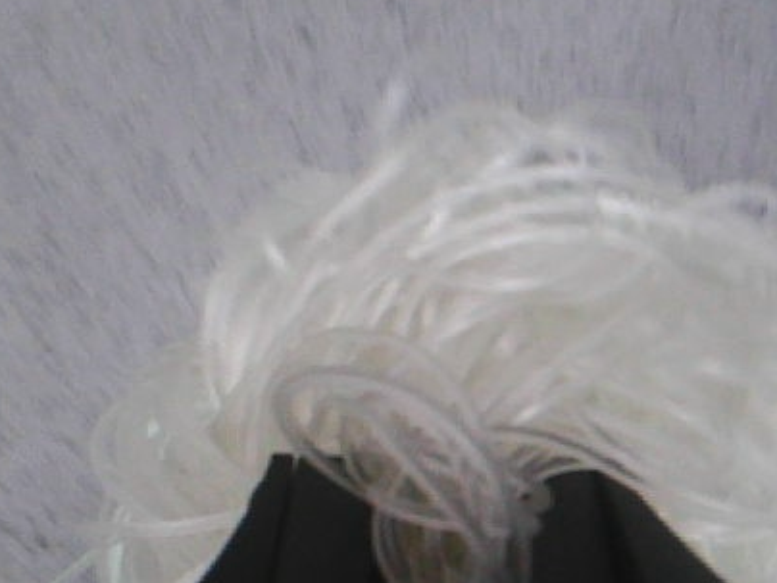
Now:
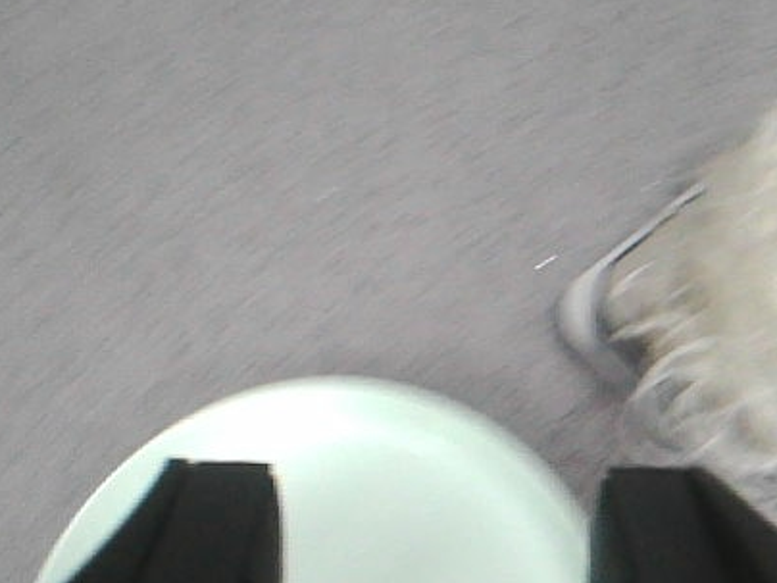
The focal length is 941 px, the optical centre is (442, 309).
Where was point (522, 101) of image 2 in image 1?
out of view
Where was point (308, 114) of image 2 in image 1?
out of view
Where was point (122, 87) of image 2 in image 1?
out of view
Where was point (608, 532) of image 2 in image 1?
on the gripper
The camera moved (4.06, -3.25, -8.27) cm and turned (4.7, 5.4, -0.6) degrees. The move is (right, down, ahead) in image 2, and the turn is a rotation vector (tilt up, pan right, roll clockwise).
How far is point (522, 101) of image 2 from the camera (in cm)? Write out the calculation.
Same point in image 1: out of view, so can't triangulate
Depth by eye: about 43.0 cm
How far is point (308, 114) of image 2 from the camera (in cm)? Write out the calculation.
Same point in image 1: out of view, so can't triangulate
Depth by eye: about 42.7 cm
